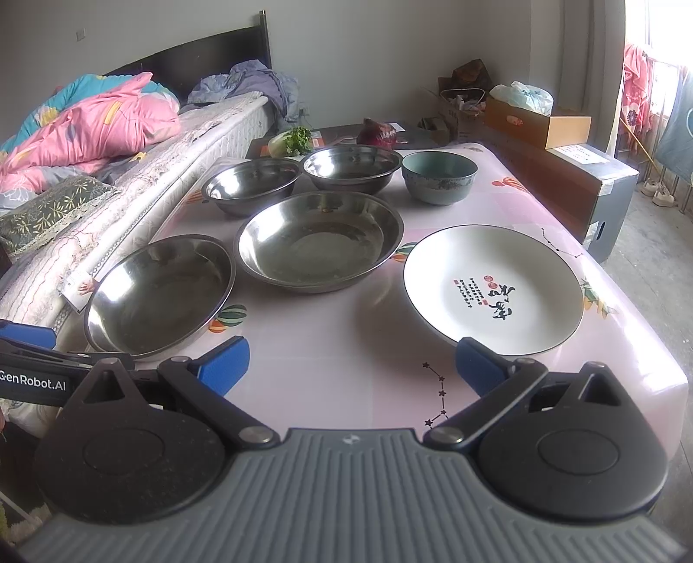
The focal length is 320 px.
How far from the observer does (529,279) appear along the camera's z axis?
0.321 metres

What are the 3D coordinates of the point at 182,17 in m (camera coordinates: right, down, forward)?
(-1.091, -1.605, 1.423)

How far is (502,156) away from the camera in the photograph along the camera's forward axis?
43.75 inches

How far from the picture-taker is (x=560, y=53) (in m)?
1.077

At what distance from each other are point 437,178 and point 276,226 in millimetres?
224

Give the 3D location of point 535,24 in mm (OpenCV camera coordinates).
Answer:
(866, -1129, 1015)

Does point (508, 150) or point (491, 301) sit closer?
point (491, 301)

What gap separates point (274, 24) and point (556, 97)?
1649 mm

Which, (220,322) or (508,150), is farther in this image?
(508,150)

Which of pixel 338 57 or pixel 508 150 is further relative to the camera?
pixel 338 57

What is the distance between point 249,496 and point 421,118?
7.069ft

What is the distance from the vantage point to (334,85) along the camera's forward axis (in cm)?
179.5

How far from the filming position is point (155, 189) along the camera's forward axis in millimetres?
606

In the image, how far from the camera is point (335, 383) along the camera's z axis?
0.837 ft

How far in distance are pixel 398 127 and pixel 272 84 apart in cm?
90.1

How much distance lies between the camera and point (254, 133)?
140.2cm

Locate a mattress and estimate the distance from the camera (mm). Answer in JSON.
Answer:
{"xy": [130, 191], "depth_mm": 524}

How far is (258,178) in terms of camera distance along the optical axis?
20.86 inches

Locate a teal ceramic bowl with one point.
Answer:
(440, 176)

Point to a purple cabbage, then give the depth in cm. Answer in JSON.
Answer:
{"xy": [377, 132], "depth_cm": 73.7}

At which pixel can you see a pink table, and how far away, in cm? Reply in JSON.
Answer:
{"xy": [347, 338], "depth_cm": 29.3}
